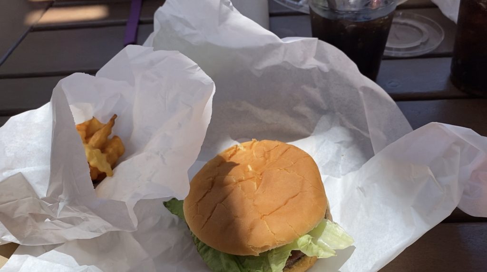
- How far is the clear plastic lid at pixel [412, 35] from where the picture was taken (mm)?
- 1018 mm.
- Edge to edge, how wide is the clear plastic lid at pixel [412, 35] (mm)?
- 85 mm.
